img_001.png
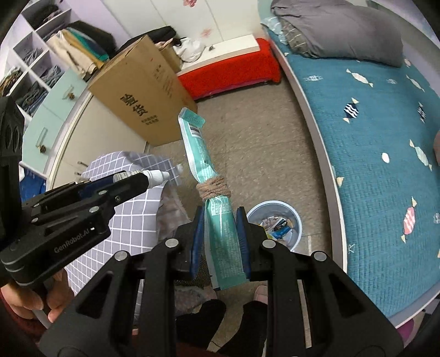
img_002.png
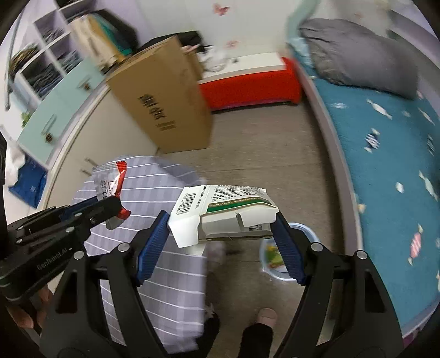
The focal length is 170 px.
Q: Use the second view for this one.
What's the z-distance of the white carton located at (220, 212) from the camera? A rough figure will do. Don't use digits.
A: One hundred one millimetres
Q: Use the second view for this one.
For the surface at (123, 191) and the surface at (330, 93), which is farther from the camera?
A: The surface at (330, 93)
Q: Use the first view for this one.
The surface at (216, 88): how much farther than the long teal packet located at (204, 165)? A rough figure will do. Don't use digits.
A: One thousand one hundred seventy millimetres
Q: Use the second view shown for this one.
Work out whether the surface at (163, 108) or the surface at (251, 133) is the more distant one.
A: The surface at (251, 133)
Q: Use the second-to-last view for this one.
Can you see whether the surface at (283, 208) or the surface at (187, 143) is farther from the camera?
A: The surface at (283, 208)
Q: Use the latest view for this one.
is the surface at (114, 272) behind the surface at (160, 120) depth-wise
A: No
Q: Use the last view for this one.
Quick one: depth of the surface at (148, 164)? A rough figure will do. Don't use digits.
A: Four hundred one millimetres
